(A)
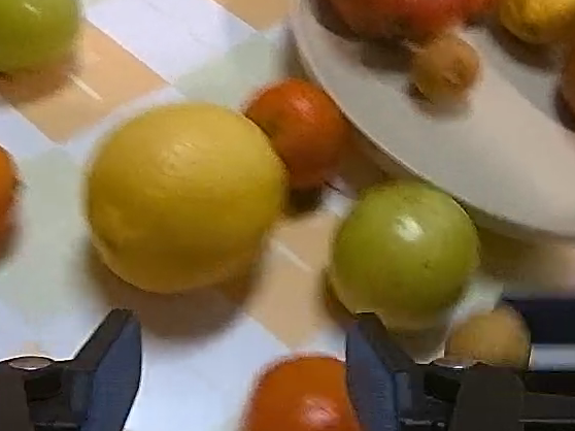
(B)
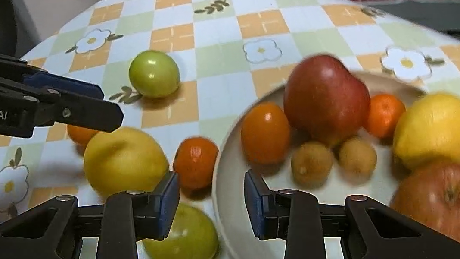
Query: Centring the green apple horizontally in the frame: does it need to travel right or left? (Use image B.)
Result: Right.
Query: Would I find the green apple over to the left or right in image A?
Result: Left.
